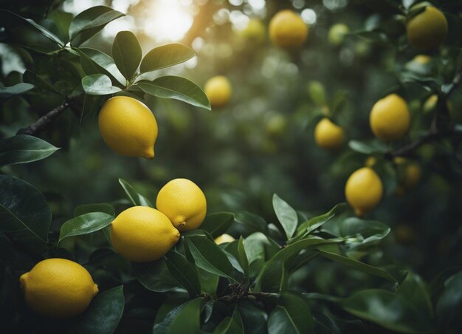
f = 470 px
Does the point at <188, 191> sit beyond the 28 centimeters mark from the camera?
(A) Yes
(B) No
A

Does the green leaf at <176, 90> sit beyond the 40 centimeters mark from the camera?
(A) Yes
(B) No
A

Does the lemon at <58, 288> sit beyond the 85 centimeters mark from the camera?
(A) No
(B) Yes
A

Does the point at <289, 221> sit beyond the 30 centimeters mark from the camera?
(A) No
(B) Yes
B

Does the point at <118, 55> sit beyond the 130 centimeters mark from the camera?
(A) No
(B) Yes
A

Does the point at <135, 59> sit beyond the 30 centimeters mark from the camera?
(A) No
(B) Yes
B

